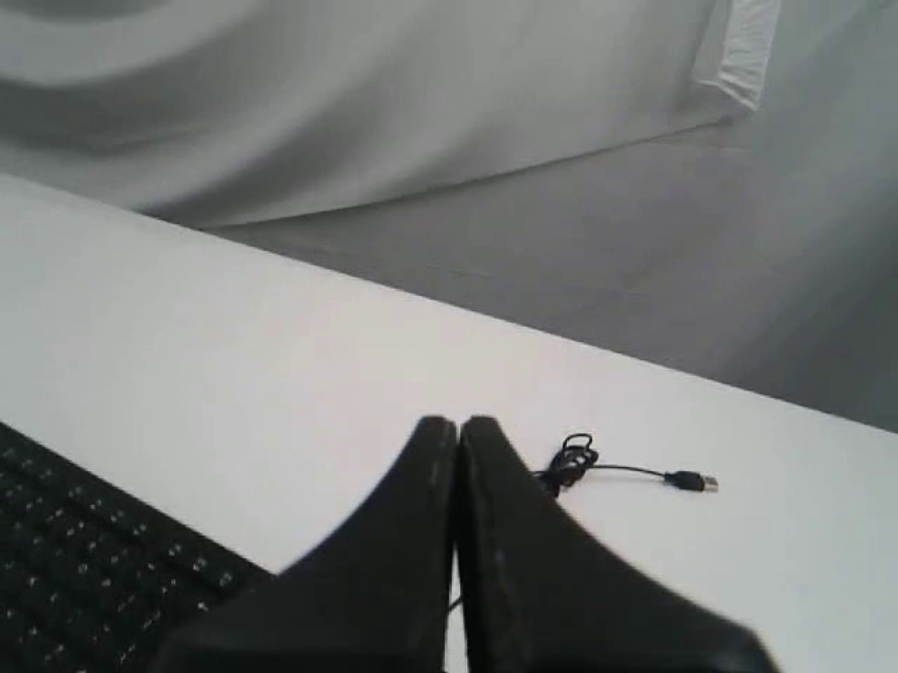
fingertip line-up move for the keyboard near (101, 574): left: 18.7 cm, then down: 19.4 cm
the keyboard near (101, 574) depth: 37.9 cm
